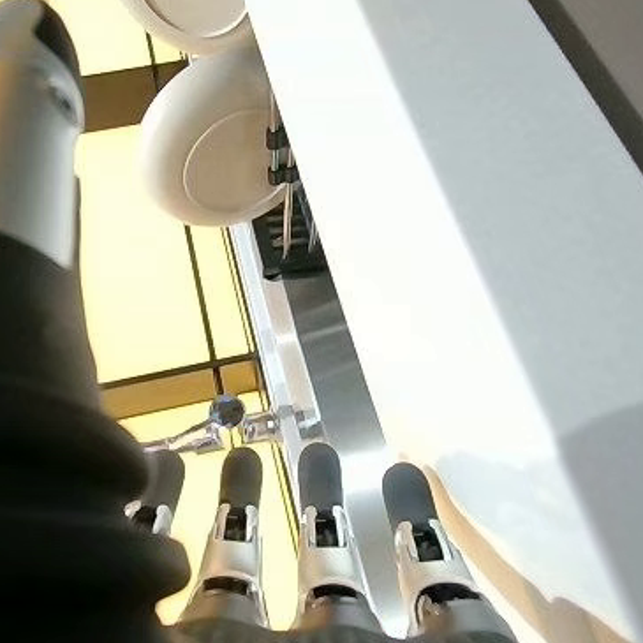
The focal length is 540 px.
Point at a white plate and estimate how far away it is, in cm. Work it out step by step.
Position in the image: (205, 159)
Edges: (195, 61), (218, 225)
Size in pixels = sqrt((218 - 195)^2 + (225 - 61)^2) = 166 px
Actual size ≈ 15.3 cm
Depth = focal length * actual size / size in pixels = 540 * 15.3 / 166 = 49.8 cm
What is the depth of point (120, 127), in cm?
101.8
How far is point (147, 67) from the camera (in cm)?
97.3
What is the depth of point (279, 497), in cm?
70.7
